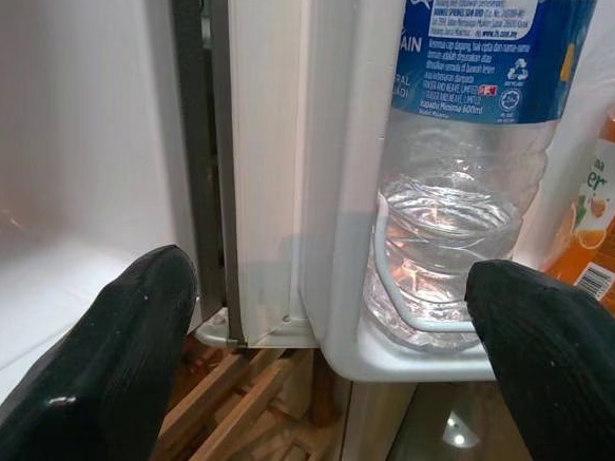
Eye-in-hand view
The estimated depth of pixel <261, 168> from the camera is 0.189 meters.
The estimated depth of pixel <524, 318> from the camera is 0.077 meters.
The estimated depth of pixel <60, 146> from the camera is 0.249 meters.
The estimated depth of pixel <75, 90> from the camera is 0.221 meters.
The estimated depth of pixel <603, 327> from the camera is 0.065 meters.
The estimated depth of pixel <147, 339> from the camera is 0.070 meters.
